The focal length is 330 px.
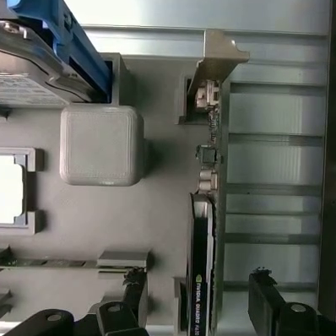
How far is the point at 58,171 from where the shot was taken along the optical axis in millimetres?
261

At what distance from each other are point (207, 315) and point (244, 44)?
0.200 m

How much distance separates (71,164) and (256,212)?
18.2 cm

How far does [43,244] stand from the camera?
0.261 m

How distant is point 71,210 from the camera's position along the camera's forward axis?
261mm

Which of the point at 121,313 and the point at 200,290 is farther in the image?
the point at 200,290

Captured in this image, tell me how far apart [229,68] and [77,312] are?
0.216 m

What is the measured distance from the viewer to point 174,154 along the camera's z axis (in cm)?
25.9

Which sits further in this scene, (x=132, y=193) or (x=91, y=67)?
(x=132, y=193)

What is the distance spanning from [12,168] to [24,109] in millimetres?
47

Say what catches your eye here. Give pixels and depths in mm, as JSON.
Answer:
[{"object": "RAM stick", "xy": [21, 263], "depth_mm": 242}, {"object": "grey parts tray", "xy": [154, 204], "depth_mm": 260}, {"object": "gpu", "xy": [203, 263], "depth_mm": 186}, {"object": "grey block", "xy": [101, 144], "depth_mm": 118}]

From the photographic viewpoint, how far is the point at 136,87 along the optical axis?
26.0 centimetres

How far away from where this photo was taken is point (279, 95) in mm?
261

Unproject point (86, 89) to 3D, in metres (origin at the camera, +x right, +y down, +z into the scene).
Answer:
(-0.048, -0.046, 0.199)

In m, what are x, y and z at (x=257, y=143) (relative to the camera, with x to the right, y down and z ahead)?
(0.071, -0.019, 0.262)

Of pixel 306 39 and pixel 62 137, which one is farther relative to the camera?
pixel 306 39

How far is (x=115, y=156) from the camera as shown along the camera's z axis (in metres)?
0.118

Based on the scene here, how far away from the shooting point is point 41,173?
0.261m
